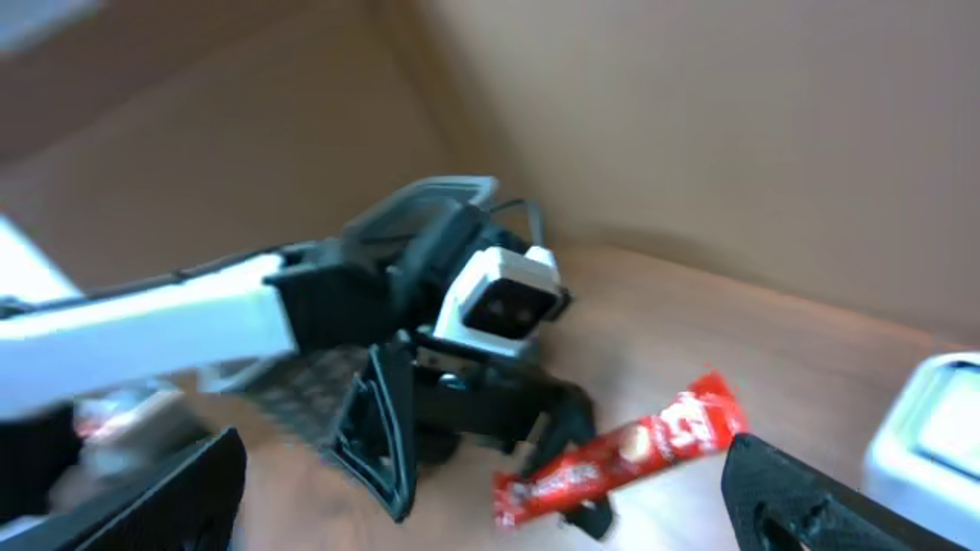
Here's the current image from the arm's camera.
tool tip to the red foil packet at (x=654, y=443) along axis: 8.5 centimetres.
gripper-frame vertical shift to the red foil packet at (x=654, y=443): Down by 7.6 centimetres.
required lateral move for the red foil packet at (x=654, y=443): Right.
